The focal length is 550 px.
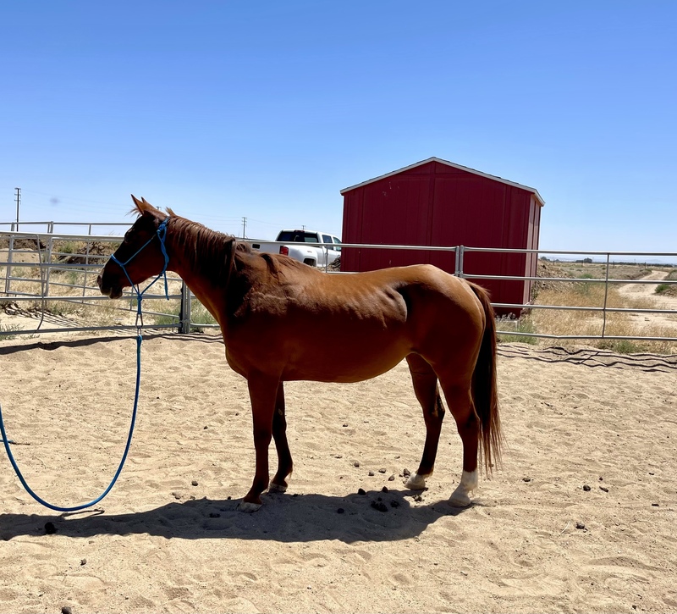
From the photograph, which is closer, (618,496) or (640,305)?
(618,496)

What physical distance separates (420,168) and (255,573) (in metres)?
12.5

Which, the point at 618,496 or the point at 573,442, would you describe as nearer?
the point at 618,496

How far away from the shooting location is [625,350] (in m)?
8.37

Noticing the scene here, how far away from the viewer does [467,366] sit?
12.2 feet

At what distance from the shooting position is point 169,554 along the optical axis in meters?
2.83

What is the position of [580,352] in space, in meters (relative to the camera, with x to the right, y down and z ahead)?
(3.59, 0.68, 8.15)

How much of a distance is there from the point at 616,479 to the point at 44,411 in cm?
495

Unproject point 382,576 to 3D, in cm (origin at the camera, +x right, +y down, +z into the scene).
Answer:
(22, 135, 274)

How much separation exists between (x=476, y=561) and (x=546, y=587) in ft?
1.20

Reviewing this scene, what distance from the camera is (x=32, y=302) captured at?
448 inches

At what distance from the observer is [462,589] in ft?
8.71

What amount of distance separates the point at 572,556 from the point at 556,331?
737 centimetres

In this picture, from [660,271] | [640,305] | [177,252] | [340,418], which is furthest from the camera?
[660,271]

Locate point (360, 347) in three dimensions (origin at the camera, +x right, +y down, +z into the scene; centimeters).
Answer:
(15, 26, 357)

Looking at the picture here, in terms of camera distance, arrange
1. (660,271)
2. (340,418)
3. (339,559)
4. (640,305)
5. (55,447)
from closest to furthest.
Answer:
(339,559) < (55,447) < (340,418) < (640,305) < (660,271)

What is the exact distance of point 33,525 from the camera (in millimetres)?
3127

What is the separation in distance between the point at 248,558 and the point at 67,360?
488cm

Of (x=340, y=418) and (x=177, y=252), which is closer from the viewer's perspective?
(x=177, y=252)

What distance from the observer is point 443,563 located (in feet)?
9.53

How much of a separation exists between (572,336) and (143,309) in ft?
27.0

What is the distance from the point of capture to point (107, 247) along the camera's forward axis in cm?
1848

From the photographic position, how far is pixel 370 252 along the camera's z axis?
1415 cm
